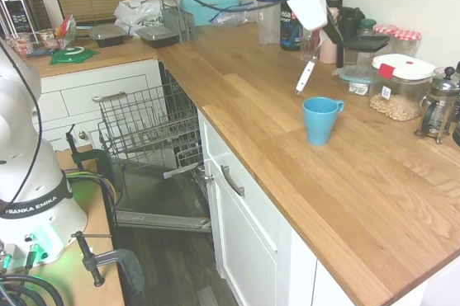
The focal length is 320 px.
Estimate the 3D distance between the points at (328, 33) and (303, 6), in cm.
14.4
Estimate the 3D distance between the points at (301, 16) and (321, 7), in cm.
9.1
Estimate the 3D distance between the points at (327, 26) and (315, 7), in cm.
12.4
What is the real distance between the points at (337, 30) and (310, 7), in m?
0.142
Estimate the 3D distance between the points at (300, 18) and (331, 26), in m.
0.124
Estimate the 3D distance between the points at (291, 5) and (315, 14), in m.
0.041
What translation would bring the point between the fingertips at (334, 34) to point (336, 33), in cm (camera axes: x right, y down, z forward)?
0.2, 0.1, -1.1
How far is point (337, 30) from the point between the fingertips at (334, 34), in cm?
1.7
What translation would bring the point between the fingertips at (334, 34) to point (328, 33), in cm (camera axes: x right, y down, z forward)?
-1.4, 0.1, -1.1
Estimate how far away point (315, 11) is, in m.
0.515
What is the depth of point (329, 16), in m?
0.610
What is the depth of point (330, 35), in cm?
64.4
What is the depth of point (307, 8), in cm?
51.2
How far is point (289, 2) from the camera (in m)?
0.512
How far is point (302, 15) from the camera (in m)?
0.521
